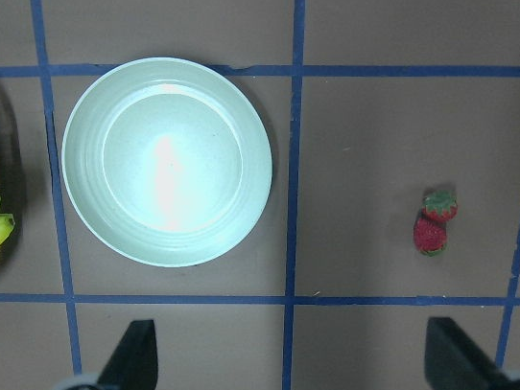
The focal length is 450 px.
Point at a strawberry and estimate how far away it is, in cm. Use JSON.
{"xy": [438, 208], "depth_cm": 43.1}
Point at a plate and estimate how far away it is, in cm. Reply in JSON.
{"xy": [168, 157], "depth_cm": 43.8}
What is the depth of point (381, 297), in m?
0.486
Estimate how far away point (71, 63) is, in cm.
42.0
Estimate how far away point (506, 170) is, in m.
0.446
